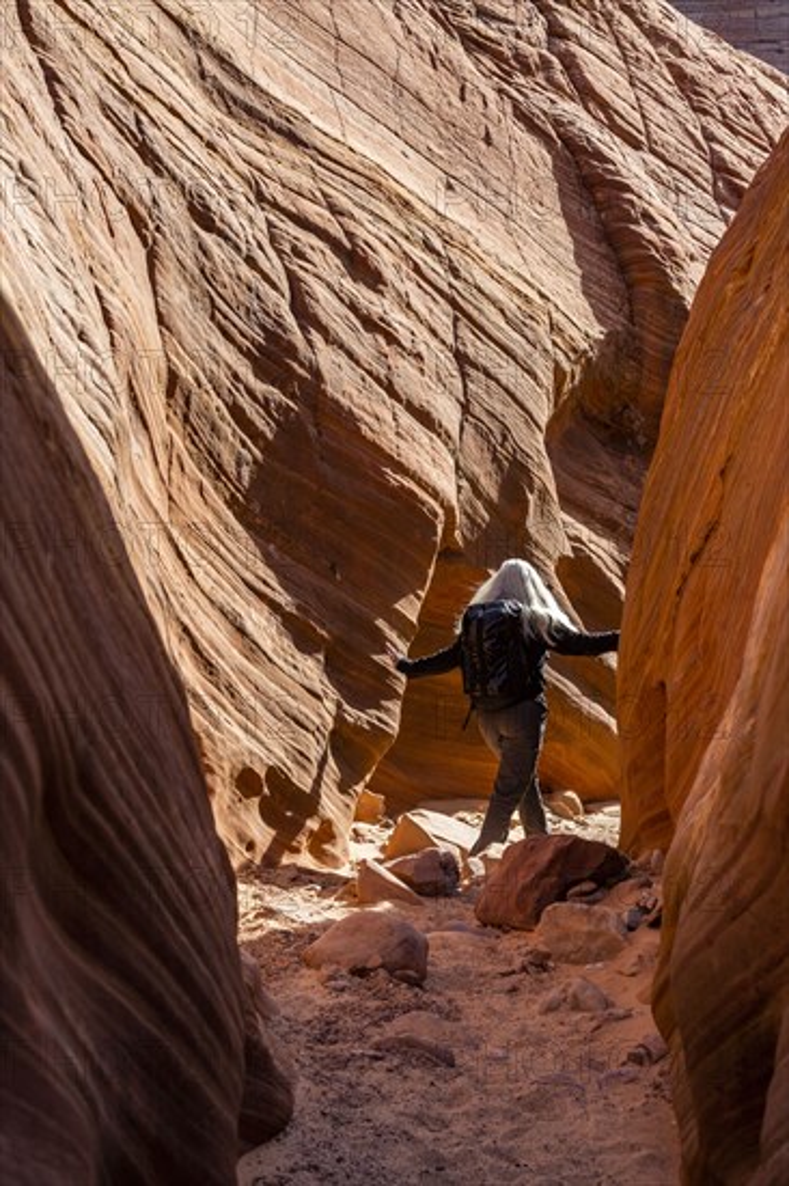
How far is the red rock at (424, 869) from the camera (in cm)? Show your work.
Opposite edges: (387, 869), (460, 870)
Real size ~ 33.4 cm
Apparent size = sqrt((460 - 387)**2 + (870 - 869)**2) = 73 px
Focal length ~ 1470 px
Distance from the camera = focal length * real size / apparent size = 1470 * 33.4 / 73 = 672.6 cm
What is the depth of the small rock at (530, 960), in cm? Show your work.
Opposite edges: (500, 973), (553, 967)
Real size ~ 19.8 cm
Apparent size = sqrt((553 - 500)**2 + (973 - 967)**2) = 53 px
Distance from the camera = focal length * real size / apparent size = 1470 * 19.8 / 53 = 549.2 cm
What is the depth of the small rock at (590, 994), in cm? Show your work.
Opposite edges: (567, 1002), (613, 1002)
Real size ~ 15.6 cm
Apparent size = 613 - 567 = 46 px
Distance from the camera = focal length * real size / apparent size = 1470 * 15.6 / 46 = 498.5 cm
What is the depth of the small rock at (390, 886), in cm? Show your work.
Opposite edges: (356, 896), (419, 896)
Real size ~ 27.9 cm
Apparent size = 419 - 356 = 63 px
Distance from the camera = focal length * real size / apparent size = 1470 * 27.9 / 63 = 651.0 cm
